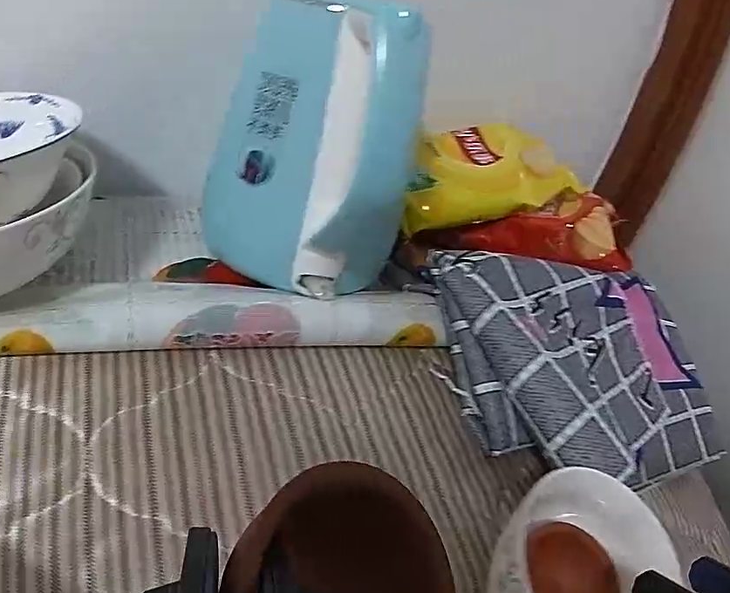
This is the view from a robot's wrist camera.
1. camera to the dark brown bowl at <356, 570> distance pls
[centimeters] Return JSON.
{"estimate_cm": 12.2}
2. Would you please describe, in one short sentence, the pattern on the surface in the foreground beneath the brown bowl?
It has narrow brown and beige stripes with pale curving lines across them.
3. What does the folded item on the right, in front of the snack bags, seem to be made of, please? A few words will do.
Woven fabric
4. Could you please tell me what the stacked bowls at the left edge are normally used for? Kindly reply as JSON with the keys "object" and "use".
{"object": "stacked bowls", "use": "holding or serving food"}
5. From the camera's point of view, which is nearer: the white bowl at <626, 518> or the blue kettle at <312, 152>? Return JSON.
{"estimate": "white bowl"}
